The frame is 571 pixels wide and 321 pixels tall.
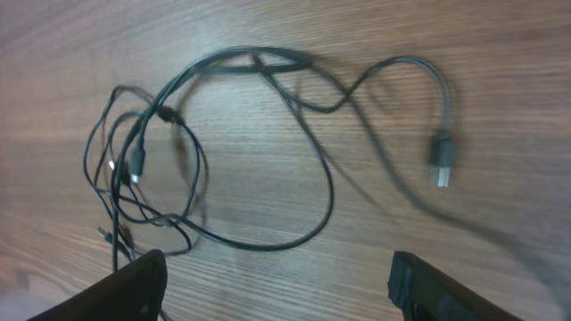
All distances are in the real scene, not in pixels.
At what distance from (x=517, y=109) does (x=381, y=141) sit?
0.246ft

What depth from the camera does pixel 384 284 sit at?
0.212 meters

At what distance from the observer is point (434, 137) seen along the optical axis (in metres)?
0.181

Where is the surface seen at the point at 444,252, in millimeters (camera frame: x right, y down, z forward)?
(107, 62, 190)

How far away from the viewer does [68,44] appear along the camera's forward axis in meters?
0.333

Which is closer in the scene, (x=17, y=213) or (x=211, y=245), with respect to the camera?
(x=211, y=245)

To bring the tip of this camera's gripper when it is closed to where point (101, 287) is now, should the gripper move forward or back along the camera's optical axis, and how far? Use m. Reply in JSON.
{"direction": "back", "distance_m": 0.029}

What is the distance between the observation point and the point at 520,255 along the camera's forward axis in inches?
6.74

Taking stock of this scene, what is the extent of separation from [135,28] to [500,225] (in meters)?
0.340

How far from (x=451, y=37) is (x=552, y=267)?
145 mm

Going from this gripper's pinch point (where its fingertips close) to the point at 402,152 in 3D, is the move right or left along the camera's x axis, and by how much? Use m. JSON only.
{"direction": "right", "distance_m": 0.079}

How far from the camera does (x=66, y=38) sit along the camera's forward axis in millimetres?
332

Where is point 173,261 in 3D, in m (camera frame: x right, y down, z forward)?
(-0.120, 0.112, 0.316)

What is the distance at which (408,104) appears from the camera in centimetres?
18.4

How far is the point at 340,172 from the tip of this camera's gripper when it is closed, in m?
0.128

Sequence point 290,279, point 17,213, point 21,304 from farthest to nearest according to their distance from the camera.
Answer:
point 21,304 > point 17,213 > point 290,279

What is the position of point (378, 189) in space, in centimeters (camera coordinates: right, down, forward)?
(6.7, 2.1, 20.2)

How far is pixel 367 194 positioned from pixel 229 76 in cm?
14.5

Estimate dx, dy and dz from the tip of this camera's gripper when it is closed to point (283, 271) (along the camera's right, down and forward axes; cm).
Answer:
(0.1, 6.3, 15.7)

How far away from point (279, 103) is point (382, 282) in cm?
15.4

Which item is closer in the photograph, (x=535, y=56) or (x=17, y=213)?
(x=535, y=56)

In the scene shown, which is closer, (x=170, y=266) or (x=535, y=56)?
(x=535, y=56)

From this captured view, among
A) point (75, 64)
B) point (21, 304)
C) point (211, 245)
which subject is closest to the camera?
point (211, 245)

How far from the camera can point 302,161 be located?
22.5 centimetres

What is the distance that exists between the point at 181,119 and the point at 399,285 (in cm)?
23.8

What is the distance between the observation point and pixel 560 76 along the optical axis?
5.90 inches

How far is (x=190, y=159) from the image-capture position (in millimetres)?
277
